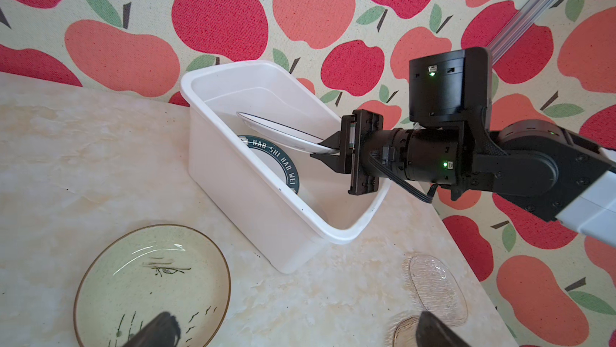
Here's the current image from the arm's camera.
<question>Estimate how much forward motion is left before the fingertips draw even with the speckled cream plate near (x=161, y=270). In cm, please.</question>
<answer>20.7 cm.</answer>
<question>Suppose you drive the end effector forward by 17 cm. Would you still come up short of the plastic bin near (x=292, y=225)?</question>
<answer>Yes.</answer>
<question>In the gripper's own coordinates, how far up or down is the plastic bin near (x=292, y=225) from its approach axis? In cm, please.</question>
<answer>Down 11.9 cm.</answer>
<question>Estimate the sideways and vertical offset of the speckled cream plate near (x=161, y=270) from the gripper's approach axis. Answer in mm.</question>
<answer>Left 189 mm, then down 180 mm.</answer>
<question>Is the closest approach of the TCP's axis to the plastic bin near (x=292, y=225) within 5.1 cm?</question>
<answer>No.</answer>
